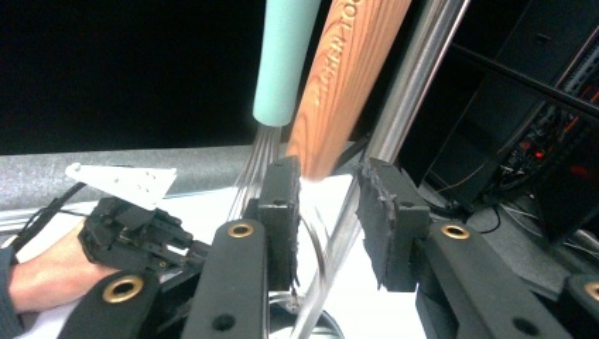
closer one (the pole at (410, 78), the surface at (218, 120)): The pole at (410, 78).
nearer of the surface at (211, 40) and the surface at (238, 99): The surface at (211, 40).
the surface at (197, 55) z-depth: 107.0 centimeters.
range the surface at (218, 120) to the pole at (410, 78): 121.2 centimeters.
deeper of the surface at (98, 129) and the surface at (527, 230): The surface at (527, 230).
depth reading for the surface at (57, 129): 107.2 centimeters.
3D distance between the surface at (211, 40) and the surface at (98, 129): 53.2 centimeters.
